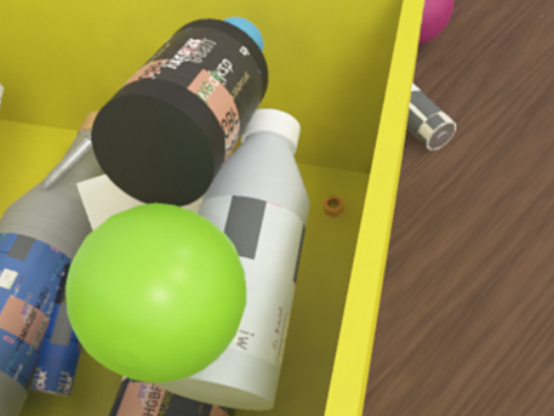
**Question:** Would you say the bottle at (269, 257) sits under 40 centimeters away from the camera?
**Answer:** Yes.

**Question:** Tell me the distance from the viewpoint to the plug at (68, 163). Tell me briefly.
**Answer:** The depth is 42.0 centimeters.

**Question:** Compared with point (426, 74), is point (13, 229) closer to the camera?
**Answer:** Yes.

